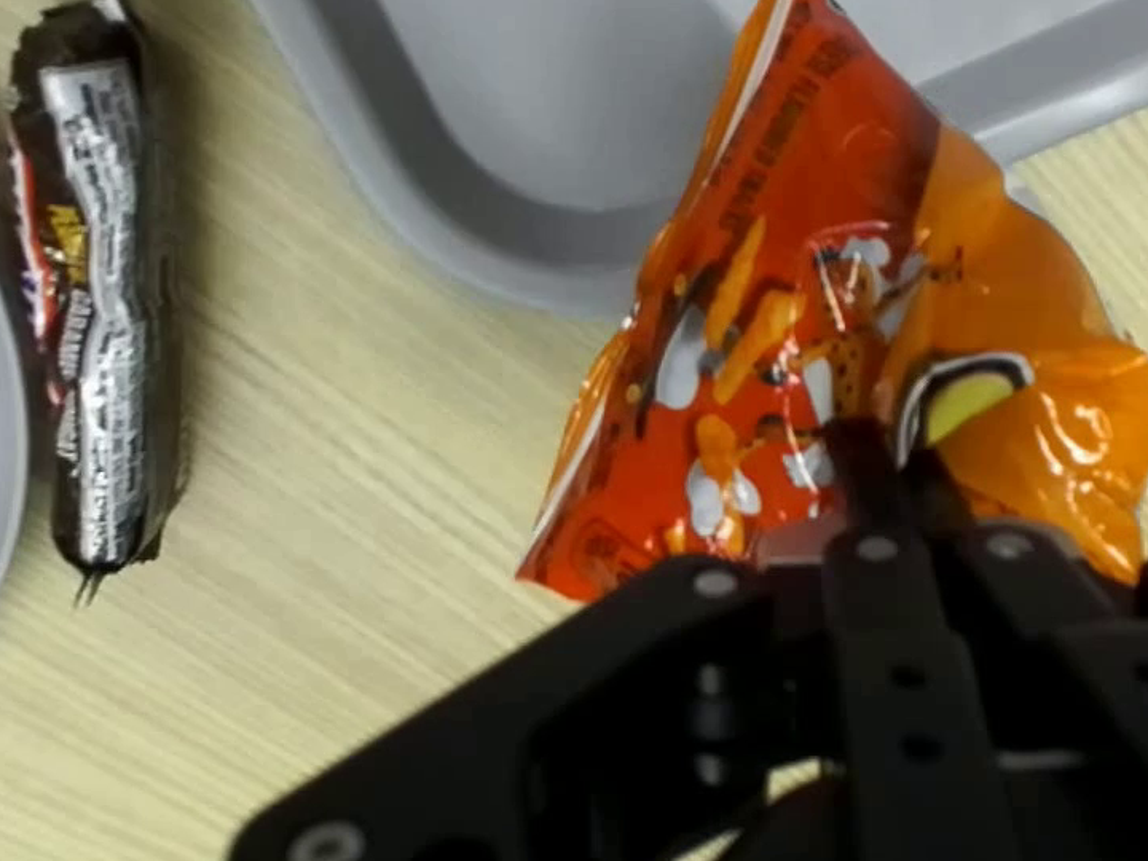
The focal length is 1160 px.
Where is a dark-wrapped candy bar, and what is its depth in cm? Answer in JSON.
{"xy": [98, 292], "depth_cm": 24.4}
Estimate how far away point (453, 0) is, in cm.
24.5
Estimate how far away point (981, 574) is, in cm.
11.9
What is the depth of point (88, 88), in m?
0.221
